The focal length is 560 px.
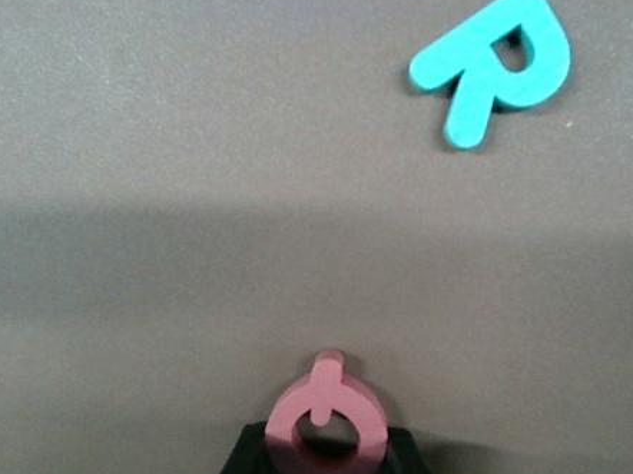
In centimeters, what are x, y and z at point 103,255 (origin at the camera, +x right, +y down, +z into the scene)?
(-5.8, 0.5, 15.7)

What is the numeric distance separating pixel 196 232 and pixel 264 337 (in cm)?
3.3

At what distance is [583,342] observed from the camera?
13.6cm

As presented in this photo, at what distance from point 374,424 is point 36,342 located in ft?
0.326

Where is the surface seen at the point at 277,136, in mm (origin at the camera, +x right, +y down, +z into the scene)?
(-10, -25, 144)

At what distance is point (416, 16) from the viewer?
0.135m

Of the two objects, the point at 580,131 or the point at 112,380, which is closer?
the point at 580,131

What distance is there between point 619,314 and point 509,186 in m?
0.043

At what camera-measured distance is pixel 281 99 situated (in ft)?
0.469

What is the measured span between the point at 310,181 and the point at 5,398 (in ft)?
0.366

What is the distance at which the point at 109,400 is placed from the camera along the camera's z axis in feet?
0.532

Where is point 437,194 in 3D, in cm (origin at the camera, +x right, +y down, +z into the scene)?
(3.1, -1.1, 13.9)

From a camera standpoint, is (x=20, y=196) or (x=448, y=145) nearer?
(x=448, y=145)

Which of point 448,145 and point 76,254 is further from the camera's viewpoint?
point 76,254

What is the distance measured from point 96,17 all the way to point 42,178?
1.76 inches

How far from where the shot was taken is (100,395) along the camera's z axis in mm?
162

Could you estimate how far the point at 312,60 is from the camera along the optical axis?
0.461ft

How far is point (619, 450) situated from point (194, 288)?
0.122 meters

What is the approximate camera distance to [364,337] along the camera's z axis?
14.7 centimetres

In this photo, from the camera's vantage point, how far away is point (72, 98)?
153mm

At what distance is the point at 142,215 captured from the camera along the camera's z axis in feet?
0.503
